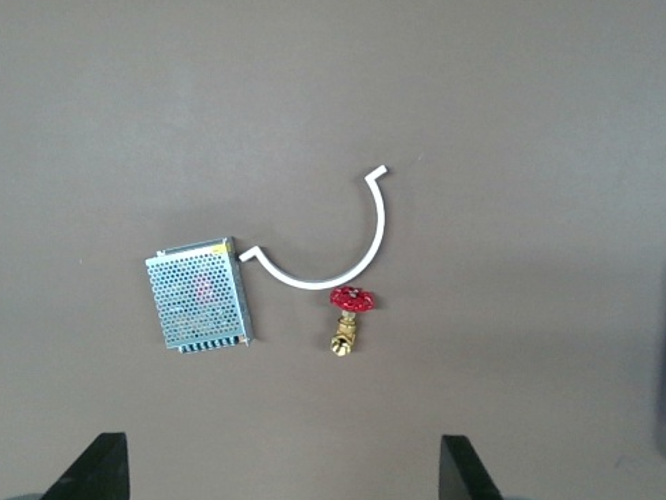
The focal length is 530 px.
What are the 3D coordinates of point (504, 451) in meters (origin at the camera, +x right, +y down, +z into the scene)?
(0.209, 0.247, 0.645)

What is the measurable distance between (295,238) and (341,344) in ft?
0.450

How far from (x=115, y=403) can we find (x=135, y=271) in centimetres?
17.8

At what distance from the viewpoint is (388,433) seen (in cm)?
65.2

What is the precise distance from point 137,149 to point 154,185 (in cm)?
4.7

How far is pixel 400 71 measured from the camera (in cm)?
60.8

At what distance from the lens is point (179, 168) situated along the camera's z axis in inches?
24.97

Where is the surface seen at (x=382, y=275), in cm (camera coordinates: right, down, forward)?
(5.9, 3.0, 63.2)

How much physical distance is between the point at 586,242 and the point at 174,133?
0.499 metres

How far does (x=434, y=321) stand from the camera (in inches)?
24.95

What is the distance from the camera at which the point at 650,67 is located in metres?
0.590

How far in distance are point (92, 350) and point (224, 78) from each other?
37.9cm

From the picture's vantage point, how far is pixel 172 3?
2.020 ft

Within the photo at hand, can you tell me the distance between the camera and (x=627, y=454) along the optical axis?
63.6 cm

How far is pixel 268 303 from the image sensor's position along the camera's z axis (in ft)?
2.115

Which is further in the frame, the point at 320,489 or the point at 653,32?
the point at 320,489

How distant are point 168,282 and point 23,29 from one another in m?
0.354

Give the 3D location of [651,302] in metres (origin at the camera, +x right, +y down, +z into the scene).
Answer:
(0.367, 0.061, 0.616)

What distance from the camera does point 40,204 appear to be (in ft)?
2.132

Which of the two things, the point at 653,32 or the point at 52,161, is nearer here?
the point at 653,32
